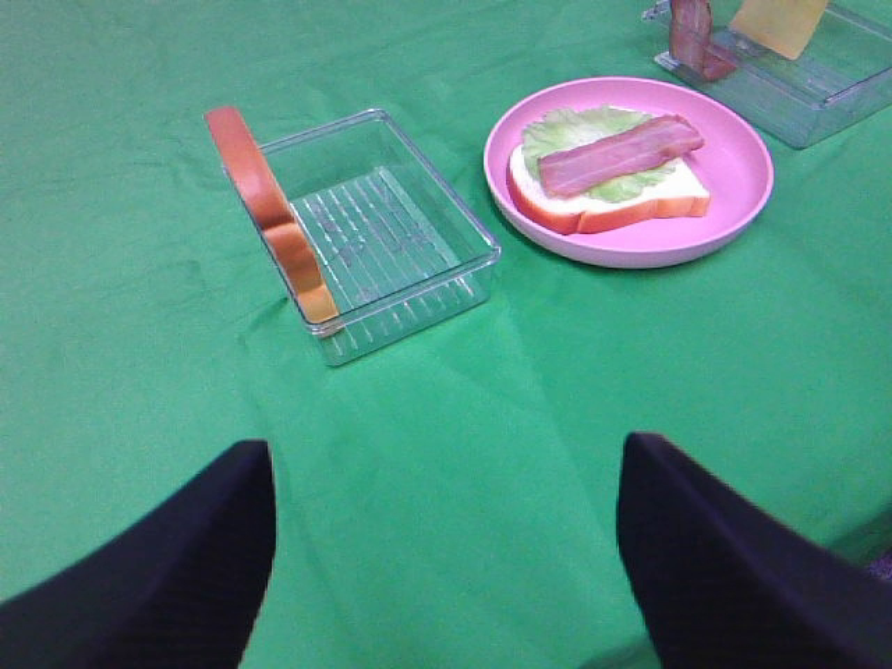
### Can you estimate how wide the sandwich at (602, 167) actually is (mm)?
around 133 mm

